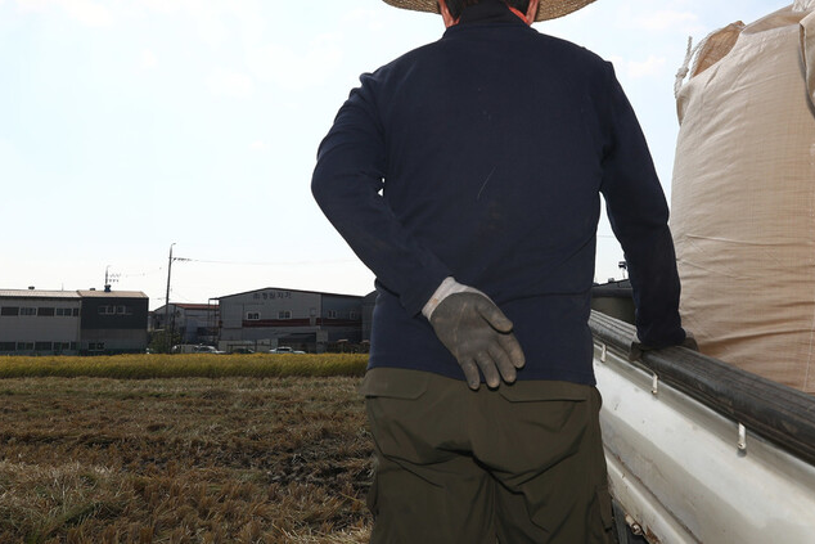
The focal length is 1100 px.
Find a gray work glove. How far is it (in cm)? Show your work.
Pixel: (477, 337)
Edges: (446, 296), (510, 381)
Apparent size = √((510 − 446)² + (381 − 296)²) = 106 px
Actual size ≈ 17.0 cm
Depth = focal length × actual size ÷ apparent size = 1100 × 17.0 ÷ 106 = 176.4 cm
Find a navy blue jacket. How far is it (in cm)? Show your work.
Pixel: (496, 192)
Edges: (365, 73), (674, 344)
Apparent size = √((674 − 365)² + (344 − 73)²) = 411 px
Actual size ≈ 73.4 cm
Depth = focal length × actual size ÷ apparent size = 1100 × 73.4 ÷ 411 = 196.4 cm
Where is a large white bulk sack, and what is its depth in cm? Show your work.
Pixel: (766, 219)
Edges: (732, 26), (793, 385)
Apparent size = √((793 − 732)² + (385 − 26)²) = 364 px
Actual size ≈ 78.3 cm
Depth = focal length × actual size ÷ apparent size = 1100 × 78.3 ÷ 364 = 236.6 cm
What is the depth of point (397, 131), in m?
2.04
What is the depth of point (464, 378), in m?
1.82
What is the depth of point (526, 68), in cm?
203.2
